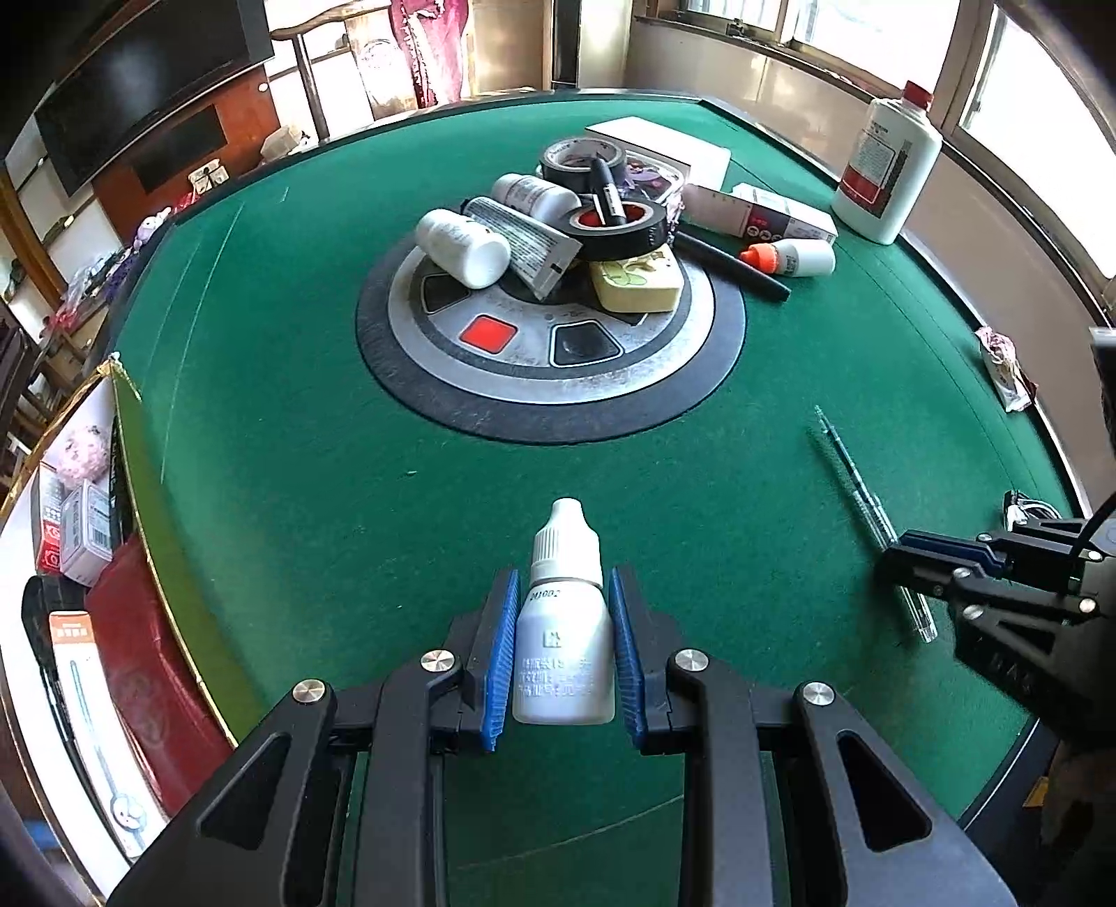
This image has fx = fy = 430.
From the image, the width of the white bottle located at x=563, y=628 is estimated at 22 mm.
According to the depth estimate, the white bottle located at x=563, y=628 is 102 mm from the camera.
